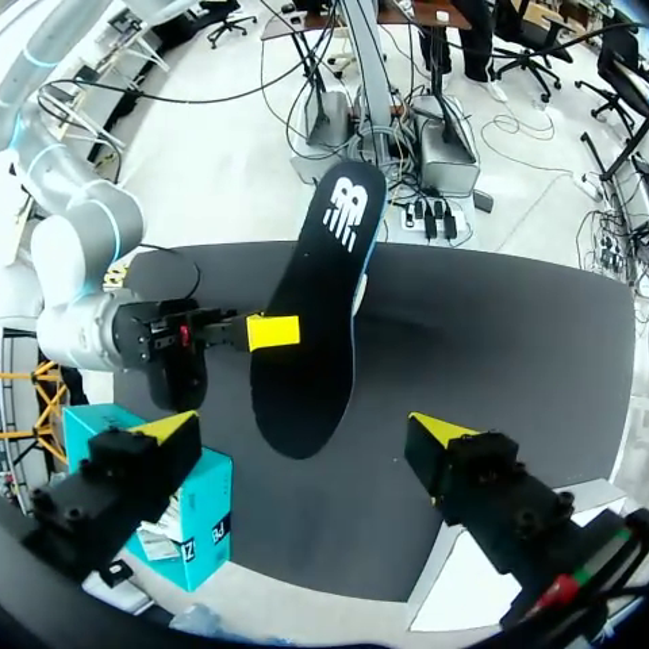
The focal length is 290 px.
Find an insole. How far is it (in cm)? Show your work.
Location: (300, 381)
Endpoints: (271, 300), (352, 314)
Size in the image = √((352 − 271)² + (314 − 300)²) = 82 px
Physical size ≈ 6.6 cm
Distance = focal length × physical size ÷ size in the image = 290 × 6.6 ÷ 82 = 23.3 cm
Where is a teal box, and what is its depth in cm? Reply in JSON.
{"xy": [204, 492], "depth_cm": 39.5}
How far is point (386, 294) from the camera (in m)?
0.438
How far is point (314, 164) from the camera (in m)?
1.029
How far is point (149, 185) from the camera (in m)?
1.883
